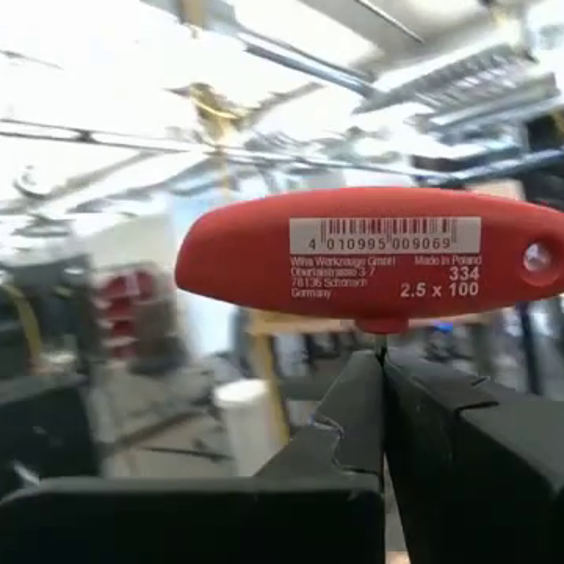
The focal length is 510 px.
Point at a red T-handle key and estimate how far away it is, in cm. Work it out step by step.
Pixel: (384, 257)
Edges: (383, 187), (383, 332)
Span in pixels = 332 - 187 = 145 px
True span: about 2.9 cm
Distance = focal length * true span / span in pixels = 510 * 2.9 / 145 = 10.2 cm
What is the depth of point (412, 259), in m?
0.101
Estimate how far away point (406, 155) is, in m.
5.030
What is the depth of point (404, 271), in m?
0.101
